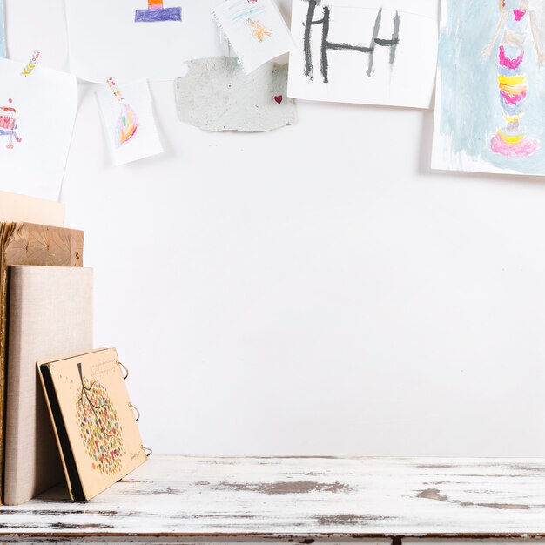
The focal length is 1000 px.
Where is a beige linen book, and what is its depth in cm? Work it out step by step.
Pixel: (30, 342)
Edges: (20, 502), (55, 267)
Size in pixels = √((55 - 20)² + (502 - 267)²) = 238 px
True size ≈ 33.0 cm
Distance = focal length × true size / size in pixels = 1000 × 33.0 / 238 = 138.7 cm
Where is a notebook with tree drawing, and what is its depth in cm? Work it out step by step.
Pixel: (91, 420)
Edges: (79, 355), (104, 489)
Size in pixels = √((104 - 79)² + (489 - 355)²) = 136 px
True size ≈ 19.6 cm
Distance = focal length × true size / size in pixels = 1000 × 19.6 / 136 = 144.1 cm
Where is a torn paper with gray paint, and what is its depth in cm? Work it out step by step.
Pixel: (233, 96)
Edges: (174, 90), (292, 102)
Size in pixels = √((292 - 174)² + (102 - 90)²) = 119 px
True size ≈ 21.8 cm
Distance = focal length × true size / size in pixels = 1000 × 21.8 / 119 = 183.2 cm
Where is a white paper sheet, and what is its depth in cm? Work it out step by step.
Pixel: (130, 122)
Edges: (122, 84), (137, 159)
Size in pixels = √((137 - 122)² + (159 - 84)²) = 76 px
True size ≈ 14.2 cm
Distance = focal length × true size / size in pixels = 1000 × 14.2 / 76 = 186.8 cm
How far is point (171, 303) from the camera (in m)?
1.857
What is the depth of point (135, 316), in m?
1.860
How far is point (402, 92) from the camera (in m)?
1.828
